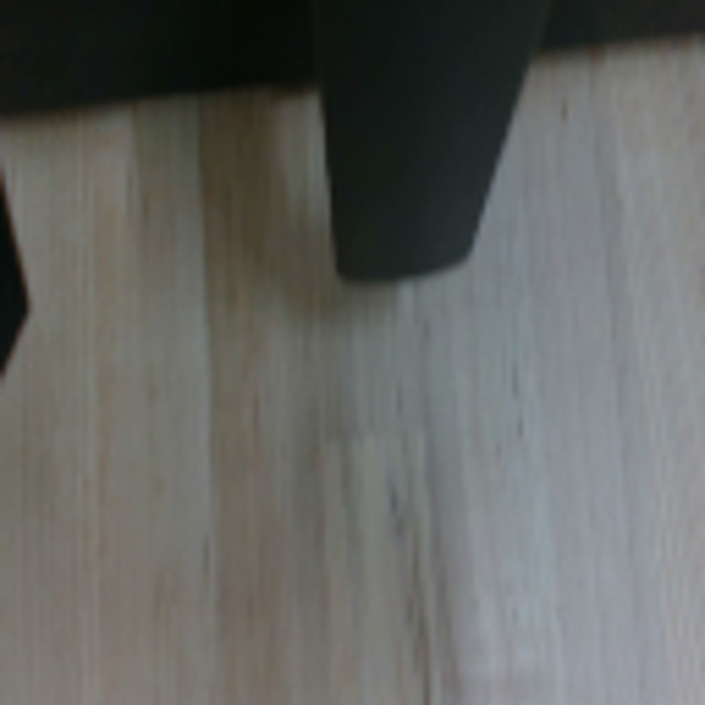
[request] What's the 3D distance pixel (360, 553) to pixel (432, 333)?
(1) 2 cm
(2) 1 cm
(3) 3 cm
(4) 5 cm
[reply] 4
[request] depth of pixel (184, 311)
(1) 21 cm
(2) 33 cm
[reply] 1
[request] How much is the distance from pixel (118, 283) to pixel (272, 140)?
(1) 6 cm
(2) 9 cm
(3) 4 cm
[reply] 1
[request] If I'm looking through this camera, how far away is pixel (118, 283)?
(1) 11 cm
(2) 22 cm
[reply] 2
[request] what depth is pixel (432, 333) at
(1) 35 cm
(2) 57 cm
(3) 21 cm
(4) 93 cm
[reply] 3
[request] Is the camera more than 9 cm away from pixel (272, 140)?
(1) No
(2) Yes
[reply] 2
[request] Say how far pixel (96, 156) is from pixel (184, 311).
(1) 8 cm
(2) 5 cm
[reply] 2
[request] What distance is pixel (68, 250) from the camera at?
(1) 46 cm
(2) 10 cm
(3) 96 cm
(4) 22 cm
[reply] 4
